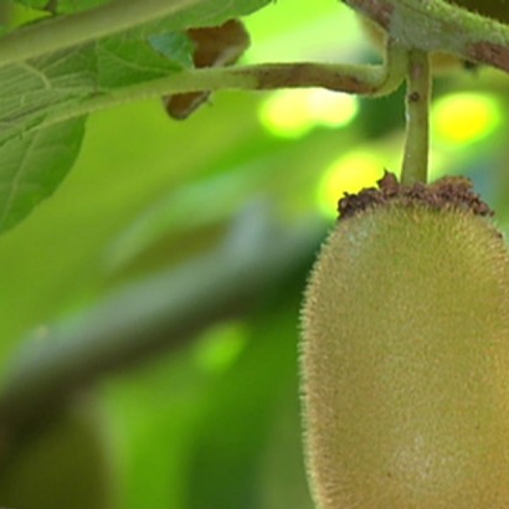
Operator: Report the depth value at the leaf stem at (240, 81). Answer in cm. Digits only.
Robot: 47.0
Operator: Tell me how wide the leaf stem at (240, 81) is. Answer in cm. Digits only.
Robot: 0.4
